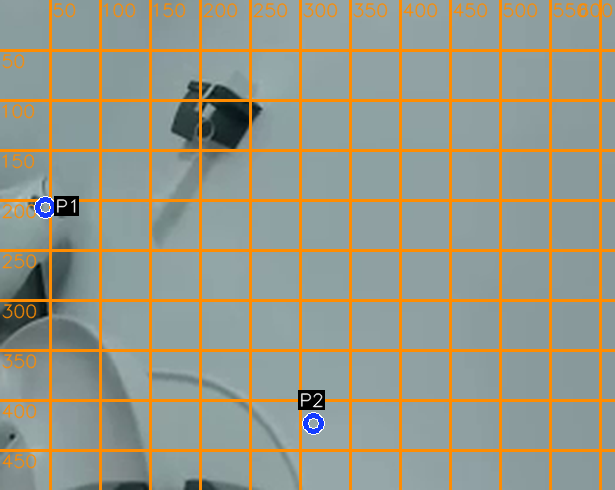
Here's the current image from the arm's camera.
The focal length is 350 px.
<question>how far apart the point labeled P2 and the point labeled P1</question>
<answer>Approx. 104.0 cm</answer>
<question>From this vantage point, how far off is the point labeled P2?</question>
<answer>Approx. 46.2 cm</answer>
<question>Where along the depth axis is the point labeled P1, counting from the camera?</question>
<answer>Approx. 93.6 cm</answer>
